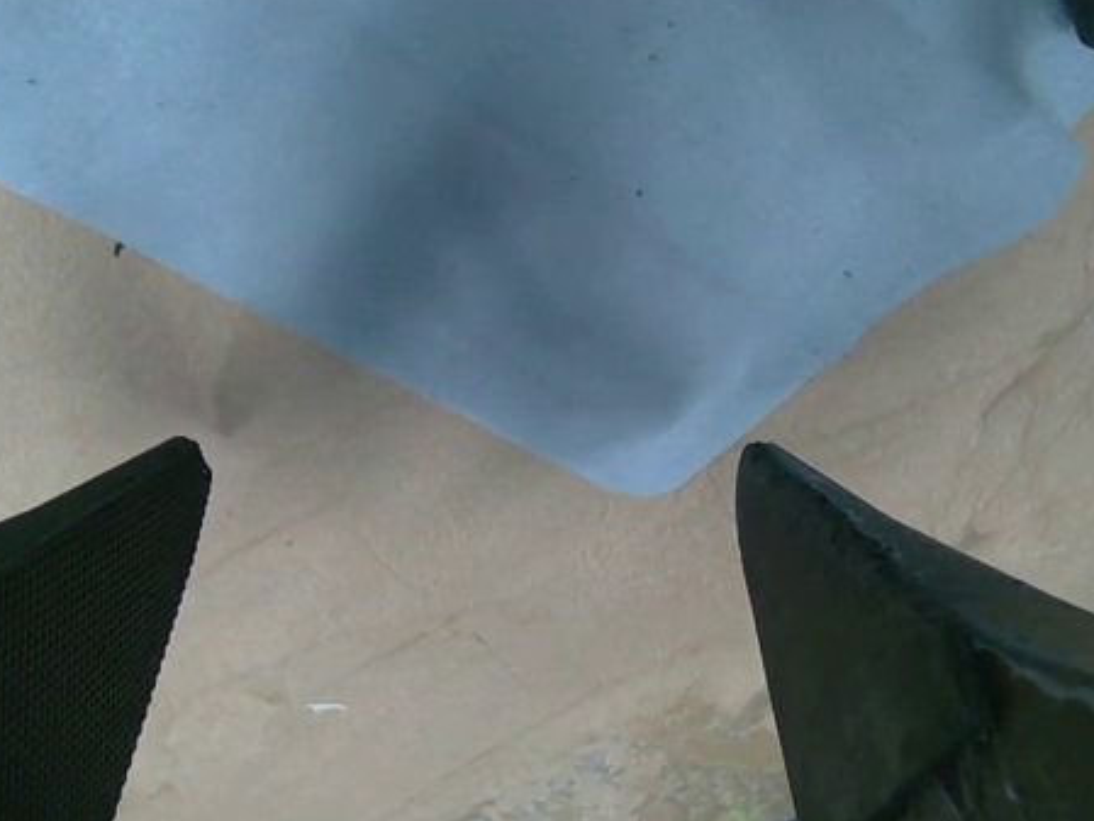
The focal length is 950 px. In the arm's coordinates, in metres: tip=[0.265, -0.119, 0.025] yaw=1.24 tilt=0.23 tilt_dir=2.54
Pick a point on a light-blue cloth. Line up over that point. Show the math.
Light-blue cloth: pixel (573, 64)
Spot straight below the gripper: (469, 406)
Gap right in the picture ≈ 0.015 m
Gap up in the picture ≈ 0.060 m
Picture right, in the arm's axes = (cos(yaw), sin(yaw)) = (cos(1.24), sin(1.24)) = (0.325, 0.946)
Picture up, in the arm's axes = (-sin(yaw), cos(yaw)) = (-0.946, 0.325)
Move = gap right × picture right + gap up × picture up = 0.015 × (0.325, 0.946) + 0.060 × (-0.946, 0.325) = (-0.052, 0.034) m
Goal = tip + move = (0.265, -0.119) + (-0.052, 0.034) = (0.213, -0.085) m
Length of the move = √((-0.052)² + 0.034²) = 0.062 m
Already lined up (within 0.02 m)? 0.062 ≥ 0.02, so no
